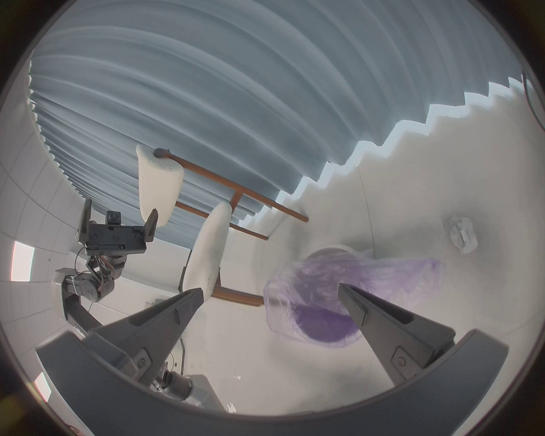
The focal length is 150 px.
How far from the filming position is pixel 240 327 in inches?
31.37

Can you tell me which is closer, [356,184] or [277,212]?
[356,184]

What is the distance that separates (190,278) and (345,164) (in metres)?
0.81

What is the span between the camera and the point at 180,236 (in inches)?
92.29

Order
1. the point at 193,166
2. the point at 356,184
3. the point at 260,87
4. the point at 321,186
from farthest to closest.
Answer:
the point at 321,186 → the point at 356,184 → the point at 193,166 → the point at 260,87

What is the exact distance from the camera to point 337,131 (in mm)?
556

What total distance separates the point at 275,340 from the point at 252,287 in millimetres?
394

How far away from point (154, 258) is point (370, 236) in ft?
12.73

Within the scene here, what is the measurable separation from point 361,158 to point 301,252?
1.756 feet

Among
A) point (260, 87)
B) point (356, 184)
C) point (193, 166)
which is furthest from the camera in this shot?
point (356, 184)

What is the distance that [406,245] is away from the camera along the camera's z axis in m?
0.36

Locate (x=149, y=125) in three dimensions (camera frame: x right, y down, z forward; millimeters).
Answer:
(-650, -490, 556)

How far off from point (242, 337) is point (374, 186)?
1.07 metres

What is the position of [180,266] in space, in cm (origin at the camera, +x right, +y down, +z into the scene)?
(-218.0, 113.9, 304.1)

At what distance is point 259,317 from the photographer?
28.24 inches

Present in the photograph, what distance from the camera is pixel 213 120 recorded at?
0.59 meters

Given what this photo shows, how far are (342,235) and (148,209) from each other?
33.12 inches

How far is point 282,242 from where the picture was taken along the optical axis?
2.756ft

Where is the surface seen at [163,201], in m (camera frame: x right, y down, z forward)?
(-0.450, -0.069, 0.522)

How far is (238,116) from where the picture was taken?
0.51m

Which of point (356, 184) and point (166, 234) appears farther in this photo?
point (166, 234)

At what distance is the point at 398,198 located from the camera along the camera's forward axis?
1.379ft

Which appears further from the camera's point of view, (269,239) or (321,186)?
(269,239)
